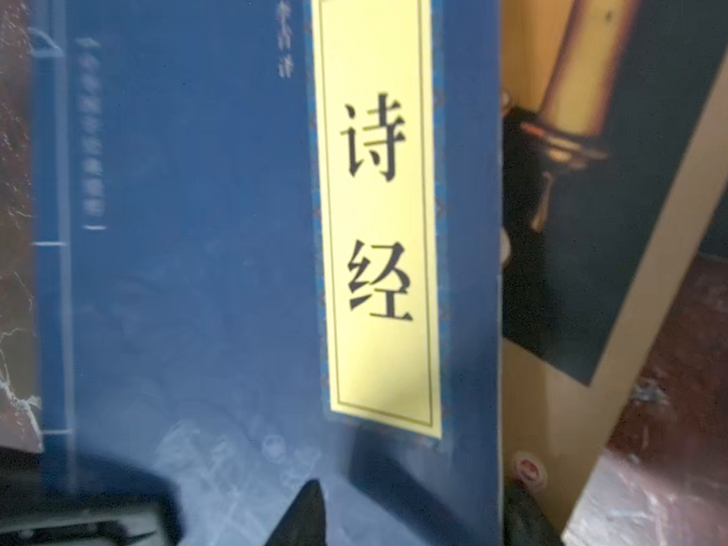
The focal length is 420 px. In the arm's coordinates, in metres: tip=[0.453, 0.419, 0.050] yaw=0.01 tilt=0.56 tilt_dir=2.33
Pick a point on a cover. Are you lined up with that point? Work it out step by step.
Cover: pixel (209, 218)
Spot straight below the gripper: (410, 502)
Offset right in the picture: about -0.063 m
Offset up in the picture: about 0.060 m
Picture right, in the arm's axes = (cos(yaw), sin(yaw)) = (cos(0.01), sin(0.01)) = (1.000, 0.010)
Picture up, in the arm's axes = (-sin(yaw), cos(yaw)) = (-0.010, 1.000)
Move = offset right * picture right + offset up * picture up = -0.063 * (1.000, 0.010) + 0.060 * (-0.010, 1.000) = (-0.064, 0.059) m
Target = tip + move = (0.453, 0.419) + (-0.064, 0.059) = (0.389, 0.478) m
Distance to move = sqrt((-0.064)^2 + 0.059^2) = 0.087 m
Lined up (within 0.02 m)? 0.087 >= 0.02, so no
